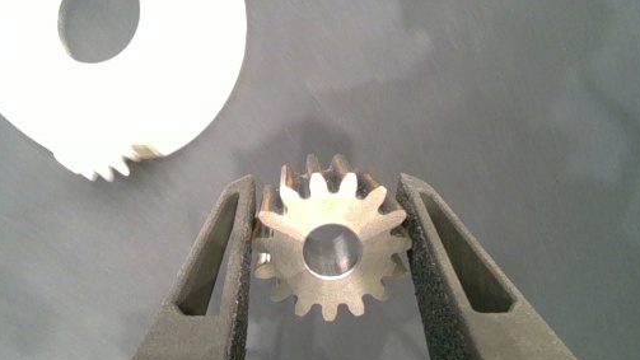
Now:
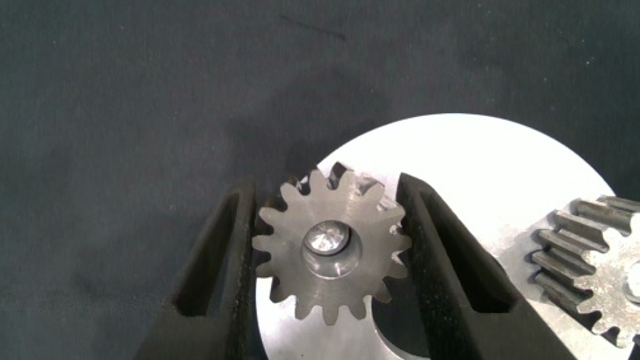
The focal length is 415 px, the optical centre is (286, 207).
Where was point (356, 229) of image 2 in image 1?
moved
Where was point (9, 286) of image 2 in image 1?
out of view
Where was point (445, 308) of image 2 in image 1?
on the gripper
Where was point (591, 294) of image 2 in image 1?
out of view
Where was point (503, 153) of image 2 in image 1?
out of view
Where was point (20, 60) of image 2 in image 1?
out of view
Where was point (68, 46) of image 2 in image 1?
out of view
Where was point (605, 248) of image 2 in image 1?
out of view
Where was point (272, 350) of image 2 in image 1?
out of view
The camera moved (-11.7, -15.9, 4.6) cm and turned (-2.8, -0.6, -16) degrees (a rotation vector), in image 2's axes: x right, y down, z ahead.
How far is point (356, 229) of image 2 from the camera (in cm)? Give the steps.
In image 1: it moved, so can't triangulate
Estimated depth ≈ 10.3 cm
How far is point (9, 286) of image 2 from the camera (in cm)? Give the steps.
In image 1: out of view, so can't triangulate
Estimated depth ≈ 18.0 cm
